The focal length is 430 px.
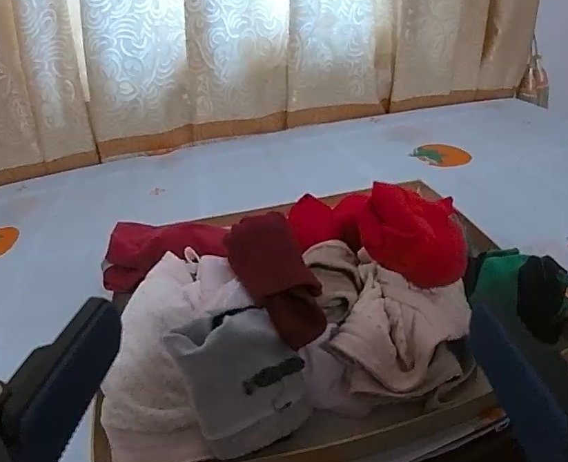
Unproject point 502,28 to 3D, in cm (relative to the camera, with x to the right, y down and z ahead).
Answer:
(41.4, -37.0, 64.9)

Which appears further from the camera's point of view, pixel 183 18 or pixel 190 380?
pixel 183 18

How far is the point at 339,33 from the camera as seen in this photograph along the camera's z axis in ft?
2.01

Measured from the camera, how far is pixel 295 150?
0.61 meters

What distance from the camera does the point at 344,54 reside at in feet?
2.08

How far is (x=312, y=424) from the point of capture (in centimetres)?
22.6

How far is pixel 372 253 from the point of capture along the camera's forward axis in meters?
0.26

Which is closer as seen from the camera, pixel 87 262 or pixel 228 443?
pixel 228 443

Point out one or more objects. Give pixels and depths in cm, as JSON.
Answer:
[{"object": "table", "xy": [43, 261], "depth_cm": 40.9}]

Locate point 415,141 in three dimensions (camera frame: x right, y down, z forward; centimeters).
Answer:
(19.5, -13.0, 59.6)

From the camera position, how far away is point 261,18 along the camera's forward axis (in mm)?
580

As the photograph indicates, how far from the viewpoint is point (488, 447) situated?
0.678 feet

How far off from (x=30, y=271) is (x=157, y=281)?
0.741ft

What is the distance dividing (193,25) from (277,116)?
0.679ft

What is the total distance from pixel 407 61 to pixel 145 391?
659 millimetres

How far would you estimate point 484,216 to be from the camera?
0.40 m

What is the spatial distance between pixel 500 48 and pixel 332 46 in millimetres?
349

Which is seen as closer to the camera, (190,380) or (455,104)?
(190,380)
